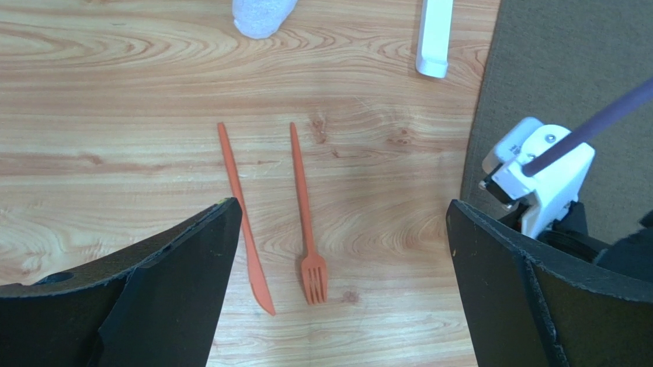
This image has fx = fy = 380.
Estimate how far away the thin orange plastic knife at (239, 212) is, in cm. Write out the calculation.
Actual size ≈ 17.9 cm
Edges: (217, 129), (266, 311)
Apparent size = sqrt((266 - 217)^2 + (311 - 129)^2) = 188 px
Distance from the camera = focal length * actual size / apparent size = 380 * 17.9 / 188 = 36.2 cm
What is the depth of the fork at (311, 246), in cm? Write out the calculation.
Actual size ≈ 14.7 cm
Edges: (301, 152), (317, 303)
Apparent size = sqrt((317 - 301)^2 + (303 - 152)^2) = 152 px
Distance from the camera = focal length * actual size / apparent size = 380 * 14.7 / 152 = 36.8 cm
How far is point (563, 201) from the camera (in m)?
0.237
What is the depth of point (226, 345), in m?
0.341
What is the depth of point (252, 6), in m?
0.316
